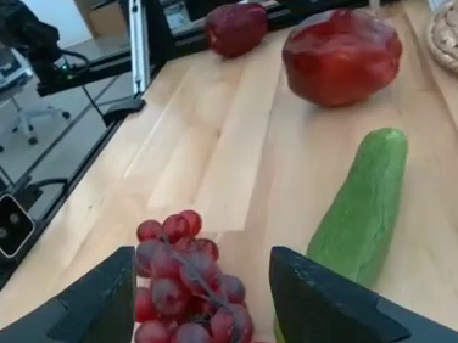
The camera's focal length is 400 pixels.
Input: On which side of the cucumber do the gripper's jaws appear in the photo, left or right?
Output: left
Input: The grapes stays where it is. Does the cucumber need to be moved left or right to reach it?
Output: left
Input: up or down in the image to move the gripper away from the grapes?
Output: up
